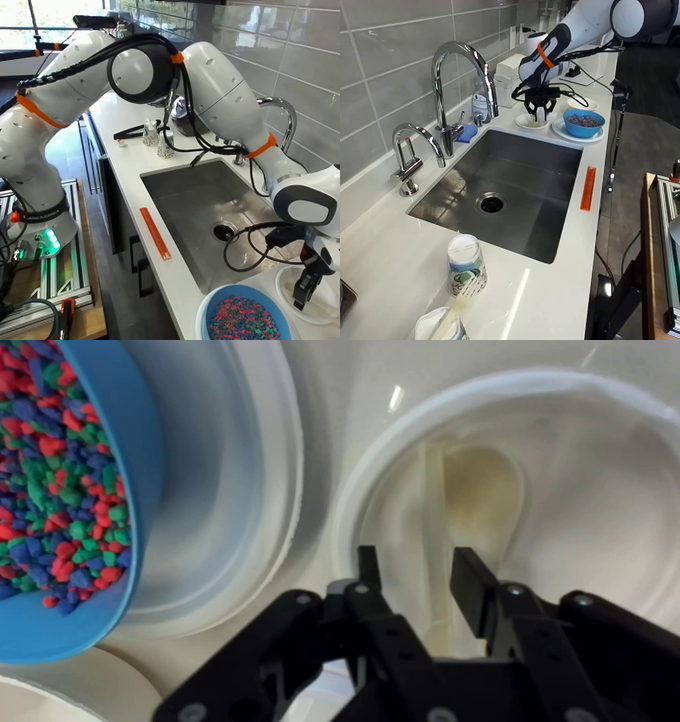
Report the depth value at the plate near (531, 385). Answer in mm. 135 mm
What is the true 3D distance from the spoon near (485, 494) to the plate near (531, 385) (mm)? 44 mm
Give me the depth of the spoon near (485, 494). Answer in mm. 161 mm
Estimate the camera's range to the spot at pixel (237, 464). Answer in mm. 174 mm
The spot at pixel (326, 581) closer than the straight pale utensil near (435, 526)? Nope
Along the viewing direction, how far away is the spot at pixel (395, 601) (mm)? 188 mm
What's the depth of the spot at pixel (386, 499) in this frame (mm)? 166 mm
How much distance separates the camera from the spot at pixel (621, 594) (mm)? 175 mm
